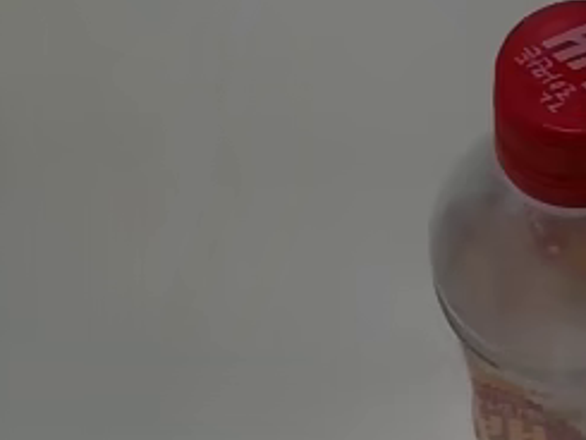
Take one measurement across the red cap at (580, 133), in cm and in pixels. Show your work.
Real size ≈ 3.7 cm
Opposite edges: (580, 1), (580, 209)
Apparent size = 209 − 1 = 208 px
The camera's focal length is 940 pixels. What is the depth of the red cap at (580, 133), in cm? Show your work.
Depth = focal length × real size ÷ apparent size = 940 × 3.7 ÷ 208 = 16.7 cm
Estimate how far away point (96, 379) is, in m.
0.388
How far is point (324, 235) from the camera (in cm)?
39.7
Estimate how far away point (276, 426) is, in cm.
37.0
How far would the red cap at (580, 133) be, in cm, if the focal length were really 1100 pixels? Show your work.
Depth = focal length × real size ÷ apparent size = 1100 × 3.7 ÷ 208 = 19.6 cm
